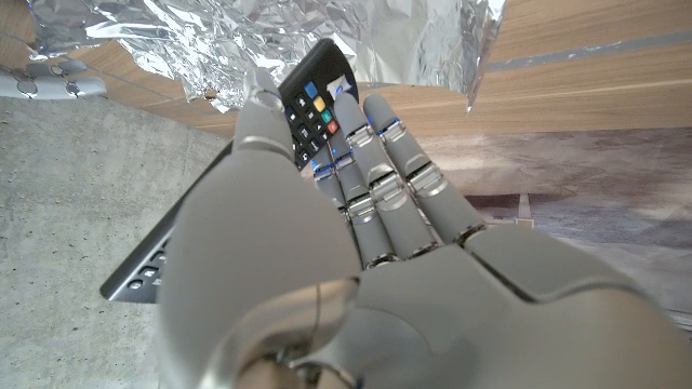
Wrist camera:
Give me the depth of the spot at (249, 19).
It's 28.1 centimetres away.
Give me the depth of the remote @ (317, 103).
It's 13.2 centimetres away.
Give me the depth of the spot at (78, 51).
It's 41.6 centimetres away.
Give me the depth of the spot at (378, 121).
It's 12.9 centimetres away.
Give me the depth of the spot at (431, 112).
It's 47.2 centimetres away.
